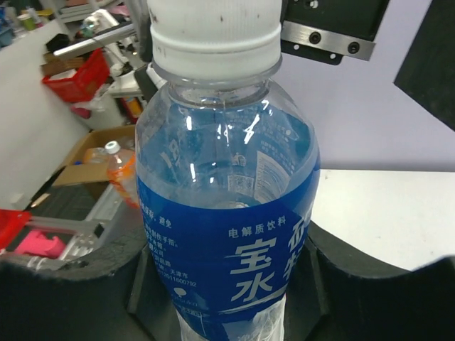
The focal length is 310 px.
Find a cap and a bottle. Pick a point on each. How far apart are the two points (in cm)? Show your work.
Cap: at (215, 35), depth ~ 6.6 cm
Bottle: at (227, 149), depth ~ 7.6 cm
Offset in the image plane ~ 2.4 cm
Depth offset = 7.6 - 6.6 = 1.0 cm
Distance = sqrt(offset in the image plane**2 + depth offset**2) = sqrt(2.4**2 + 1.0**2) = 2.6 cm
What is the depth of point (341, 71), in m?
0.640
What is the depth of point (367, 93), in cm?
65.8
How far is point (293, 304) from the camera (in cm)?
10.3
